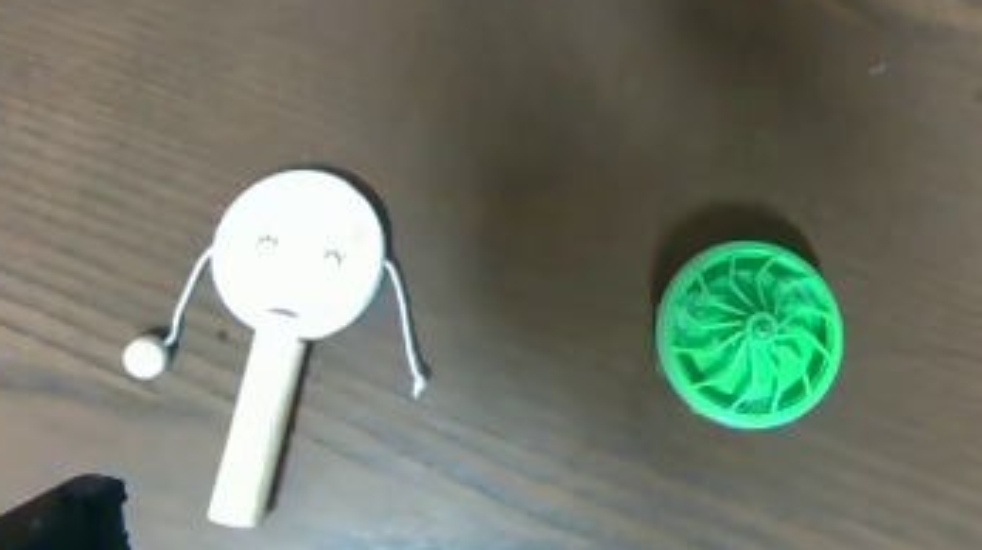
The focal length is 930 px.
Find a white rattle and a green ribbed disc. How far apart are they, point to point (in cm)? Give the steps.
White rattle: pixel (293, 304), depth ≈ 26.8 cm
Green ribbed disc: pixel (747, 330), depth ≈ 25.2 cm
Difference across the image ≈ 12.9 cm
Depth difference = 26.8 − 25.2 = 1.6 cm
Distance = √(difference across the image² + depth difference²) = √(12.9² + 1.6²) = 13.0 cm
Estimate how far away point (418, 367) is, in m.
0.274
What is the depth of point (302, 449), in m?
0.269
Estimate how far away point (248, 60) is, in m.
0.293
